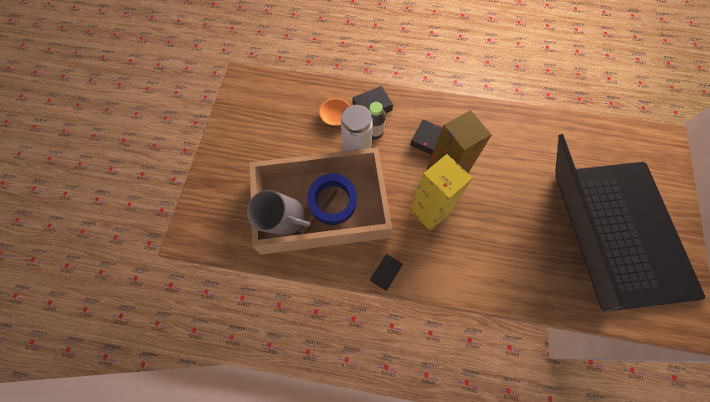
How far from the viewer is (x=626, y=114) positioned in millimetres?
1940

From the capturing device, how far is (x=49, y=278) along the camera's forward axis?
1.652 m

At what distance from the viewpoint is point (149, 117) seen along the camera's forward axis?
194.9 centimetres

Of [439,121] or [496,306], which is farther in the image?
[439,121]

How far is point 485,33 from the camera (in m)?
2.140

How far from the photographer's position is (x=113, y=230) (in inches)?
68.09

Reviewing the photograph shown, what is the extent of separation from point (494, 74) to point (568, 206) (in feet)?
4.434

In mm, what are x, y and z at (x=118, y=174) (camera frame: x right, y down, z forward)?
(-1123, -125, 1832)

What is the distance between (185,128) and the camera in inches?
75.74

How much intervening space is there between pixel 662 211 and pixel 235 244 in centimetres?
100.2

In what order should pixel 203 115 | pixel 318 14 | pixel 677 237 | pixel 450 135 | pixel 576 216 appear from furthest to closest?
pixel 318 14 > pixel 203 115 > pixel 677 237 > pixel 576 216 > pixel 450 135

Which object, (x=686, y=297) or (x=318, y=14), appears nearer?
(x=686, y=297)

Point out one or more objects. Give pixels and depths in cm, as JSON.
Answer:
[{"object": "jar", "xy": [356, 128], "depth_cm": 83.3}, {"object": "box", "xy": [386, 272], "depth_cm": 84.3}, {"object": "mug", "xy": [272, 212], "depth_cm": 88.8}, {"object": "bottle", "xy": [378, 120], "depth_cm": 92.3}]

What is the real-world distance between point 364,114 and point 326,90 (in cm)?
25.6

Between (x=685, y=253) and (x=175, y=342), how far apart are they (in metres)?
1.681

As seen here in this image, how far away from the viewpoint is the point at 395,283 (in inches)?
33.86

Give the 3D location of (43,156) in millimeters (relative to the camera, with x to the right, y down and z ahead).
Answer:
(-1507, -217, 1871)

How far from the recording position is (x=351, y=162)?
36.48 inches
